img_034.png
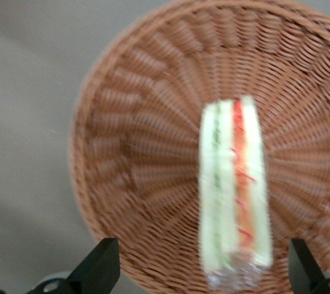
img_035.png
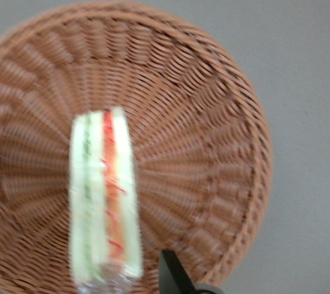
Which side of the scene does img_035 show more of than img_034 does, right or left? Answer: right
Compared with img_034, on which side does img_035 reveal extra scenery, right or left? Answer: right
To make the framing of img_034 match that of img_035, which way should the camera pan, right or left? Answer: right
